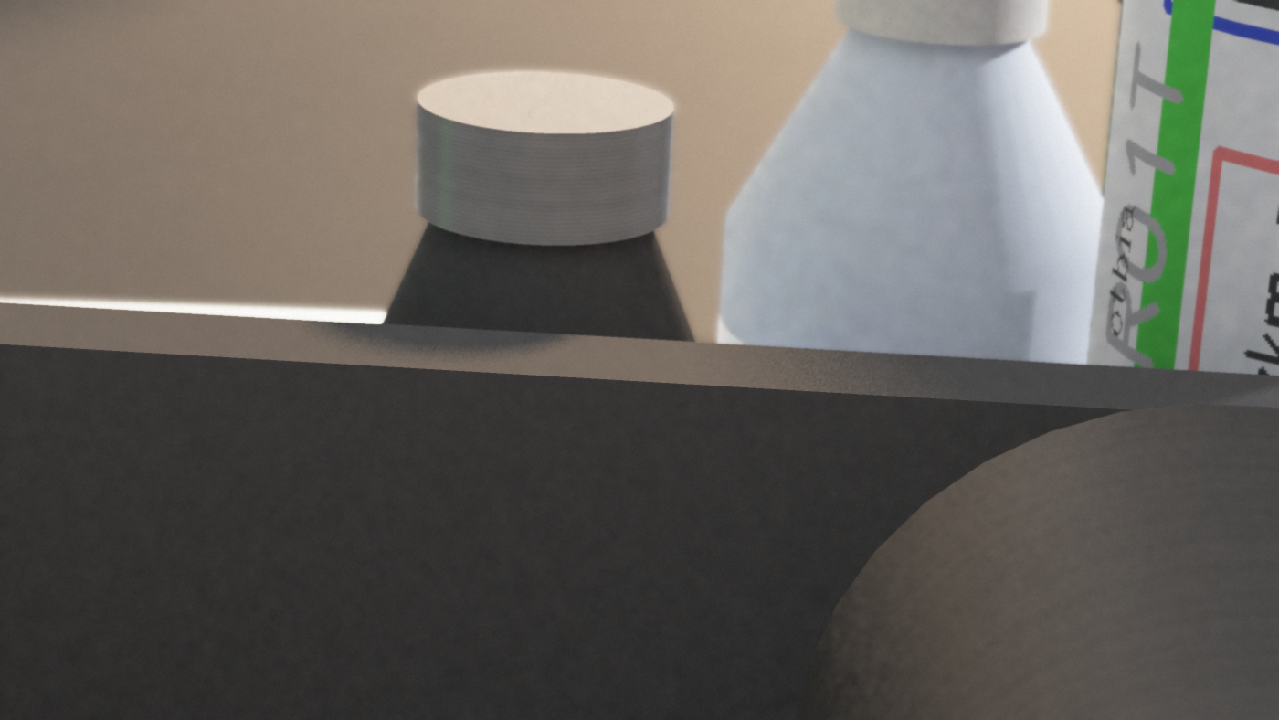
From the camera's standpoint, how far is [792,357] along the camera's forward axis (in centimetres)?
29.6

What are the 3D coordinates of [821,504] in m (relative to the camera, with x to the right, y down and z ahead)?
(0.018, 0.015, 0.290)

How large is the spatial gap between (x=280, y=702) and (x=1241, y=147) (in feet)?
0.421

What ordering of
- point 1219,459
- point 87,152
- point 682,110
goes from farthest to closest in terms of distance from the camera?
1. point 682,110
2. point 87,152
3. point 1219,459

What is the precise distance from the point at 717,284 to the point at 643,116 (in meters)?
0.394

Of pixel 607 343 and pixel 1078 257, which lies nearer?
pixel 607 343

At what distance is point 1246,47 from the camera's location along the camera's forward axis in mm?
331

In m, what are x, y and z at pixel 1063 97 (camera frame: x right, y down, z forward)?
(0.138, -0.086, 0.931)

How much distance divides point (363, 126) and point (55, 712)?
56.3cm

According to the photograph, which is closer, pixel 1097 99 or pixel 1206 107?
pixel 1206 107

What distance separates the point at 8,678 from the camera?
11.83 inches

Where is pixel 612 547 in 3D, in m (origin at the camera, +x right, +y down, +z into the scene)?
(-0.003, 0.019, 0.293)

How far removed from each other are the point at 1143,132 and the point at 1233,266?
0.072 feet

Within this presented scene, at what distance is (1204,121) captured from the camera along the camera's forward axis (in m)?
0.338

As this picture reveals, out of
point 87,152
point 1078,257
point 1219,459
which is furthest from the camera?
point 87,152

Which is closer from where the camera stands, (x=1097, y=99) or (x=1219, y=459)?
(x=1219, y=459)

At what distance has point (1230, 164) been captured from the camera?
13.20 inches

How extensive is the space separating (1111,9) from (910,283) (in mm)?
705

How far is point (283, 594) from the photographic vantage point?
0.296m

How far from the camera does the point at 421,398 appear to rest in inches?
11.35

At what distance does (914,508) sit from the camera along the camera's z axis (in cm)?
29.0

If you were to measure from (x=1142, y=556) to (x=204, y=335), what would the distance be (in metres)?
0.114

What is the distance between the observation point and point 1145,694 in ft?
0.660
